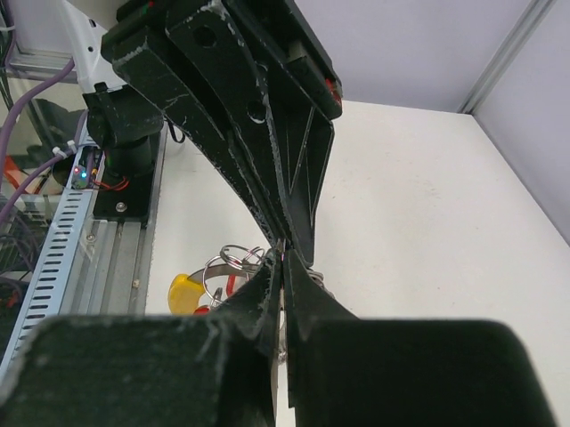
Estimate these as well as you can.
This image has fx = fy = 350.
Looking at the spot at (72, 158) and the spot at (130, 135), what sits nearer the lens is the spot at (130, 135).
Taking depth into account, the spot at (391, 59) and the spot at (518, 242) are 46.7 cm apart.
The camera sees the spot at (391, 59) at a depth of 77.3 cm.
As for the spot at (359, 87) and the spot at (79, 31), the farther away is the spot at (359, 87).
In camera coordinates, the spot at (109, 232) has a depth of 45.6 cm.
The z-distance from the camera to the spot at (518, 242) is 59.2 cm.
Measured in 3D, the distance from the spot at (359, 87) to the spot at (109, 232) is 63.7 cm.
